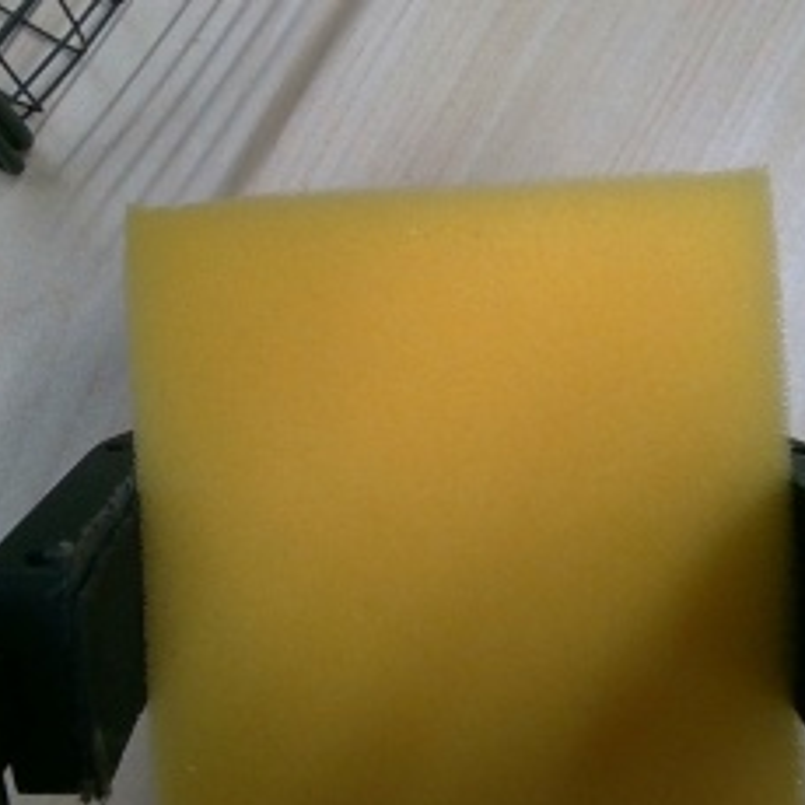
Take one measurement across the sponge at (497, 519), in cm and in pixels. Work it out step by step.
Actual size: about 7.0 cm
Edges: (144, 538), (784, 504)
Apparent size = sqrt((784 - 144)^2 + (538 - 504)^2) = 641 px
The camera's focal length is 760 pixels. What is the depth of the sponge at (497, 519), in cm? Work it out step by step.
Depth = focal length * actual size / apparent size = 760 * 7.0 / 641 = 8.3 cm
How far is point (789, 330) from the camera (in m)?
0.15
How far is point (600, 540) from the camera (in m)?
0.08
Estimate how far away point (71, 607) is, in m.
0.07
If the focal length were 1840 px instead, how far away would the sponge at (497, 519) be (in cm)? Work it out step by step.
Depth = focal length * actual size / apparent size = 1840 * 7.0 / 641 = 20.1 cm
